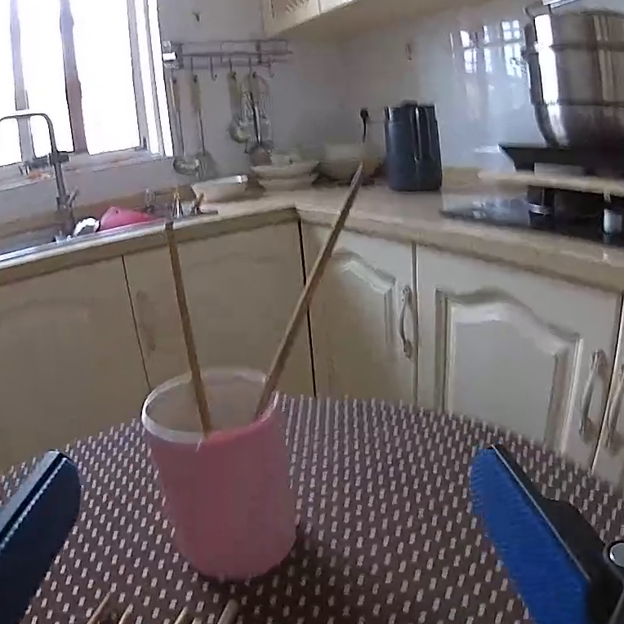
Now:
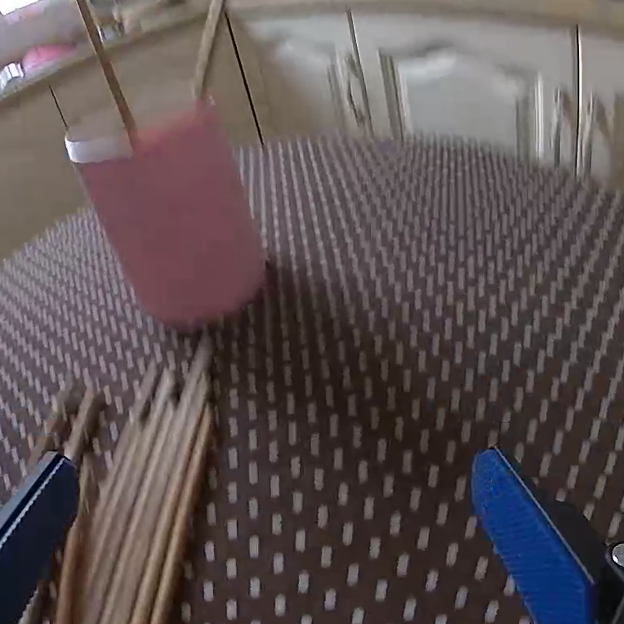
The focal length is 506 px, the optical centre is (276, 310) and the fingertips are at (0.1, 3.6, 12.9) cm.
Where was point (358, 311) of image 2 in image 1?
[367, 593]
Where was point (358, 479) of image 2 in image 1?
out of view
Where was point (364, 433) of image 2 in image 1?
out of view
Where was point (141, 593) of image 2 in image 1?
out of view
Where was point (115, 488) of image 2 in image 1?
out of view
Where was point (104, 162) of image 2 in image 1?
[176, 443]
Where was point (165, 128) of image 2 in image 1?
[233, 432]
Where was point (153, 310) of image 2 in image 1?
[191, 560]
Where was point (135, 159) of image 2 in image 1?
[203, 453]
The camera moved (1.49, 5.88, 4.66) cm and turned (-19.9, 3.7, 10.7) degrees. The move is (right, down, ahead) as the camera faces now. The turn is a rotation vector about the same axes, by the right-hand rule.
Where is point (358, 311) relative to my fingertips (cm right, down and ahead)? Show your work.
In image 1: (367, 593)
Lens distortion: too large to triangulate
Estimated depth: about 25.4 cm
Right of the camera = (x - centre x) * depth / focal length = (358 - 276) * 25.4 / 506 = 4.1 cm
Down from the camera = (y - centre y) * depth / focal length = (311 - 310) * 25.4 / 506 = 0.1 cm
Offset = (right, down, depth) - fingertips = (4.1, 0.1, 25.4) - (0.1, 3.6, 12.9) = (4.0, -3.5, 12.5) cm
Would the fingertips close on that exact spot? no
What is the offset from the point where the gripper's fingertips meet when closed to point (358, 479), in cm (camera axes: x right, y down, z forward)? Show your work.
In image 1: out of view, so can't triangulate
Estimated depth: about 18.4 cm
Right of the camera: about 3.1 cm
Down from the camera: about 6.5 cm
Offset = (right, down, depth) - fingertips = (3.1, 6.5, 18.4) - (0.1, 3.6, 12.9) = (3.0, 2.9, 5.5) cm
Would the fingertips close on that exact spot? no
